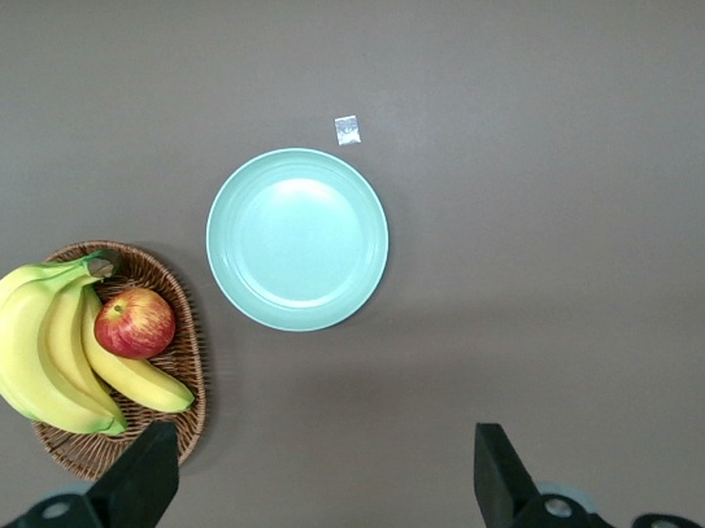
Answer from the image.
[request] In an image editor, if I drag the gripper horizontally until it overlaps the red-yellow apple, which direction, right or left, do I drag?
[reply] left
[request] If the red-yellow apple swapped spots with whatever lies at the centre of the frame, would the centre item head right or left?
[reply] left
